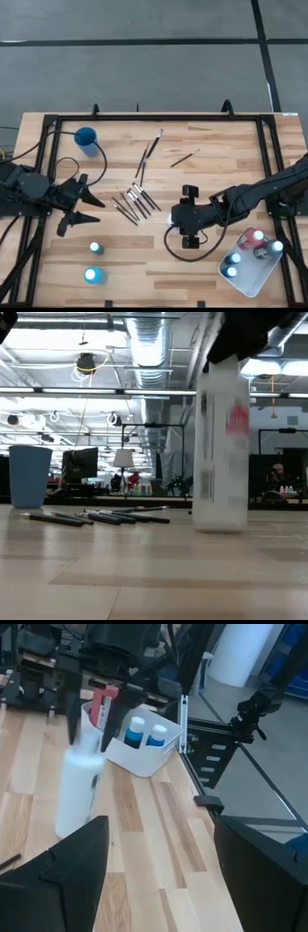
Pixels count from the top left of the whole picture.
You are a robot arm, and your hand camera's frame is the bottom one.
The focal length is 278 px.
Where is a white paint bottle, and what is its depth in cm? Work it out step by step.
Location: (77, 786)
Edges: (61, 779), (95, 786)
Size in the image = √((95 - 61)² + (786 - 779)²) = 35 px
Physical size ≈ 4.2 cm
Depth = focal length · physical size / size in the image = 278 · 4.2 / 35 = 33.4 cm
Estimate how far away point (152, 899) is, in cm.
36.4
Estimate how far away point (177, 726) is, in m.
0.62
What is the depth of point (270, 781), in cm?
249.8
